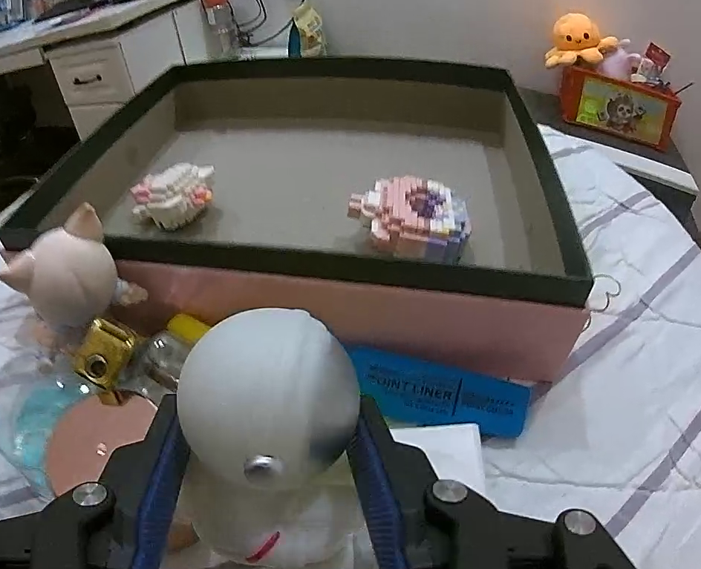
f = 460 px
### Quick sanity check: the gold-capped bottle at <108, 357> more than 70 mm out from the camera? Answer yes or no.
Yes.

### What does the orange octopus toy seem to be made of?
It looks like soft plush fabric.

### How far is the pink round lid at <96, 438> to the blue box at <445, 394>?
About 126 mm.

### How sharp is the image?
Somewhat soft and grainy.

### What's the extra depth of the spot at <646, 379> beyond the pink round lid at <96, 438>?
About 66 mm.

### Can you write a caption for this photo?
A robot gripper closes around a white figurine in front of an open box holding two small pixelated block toys.

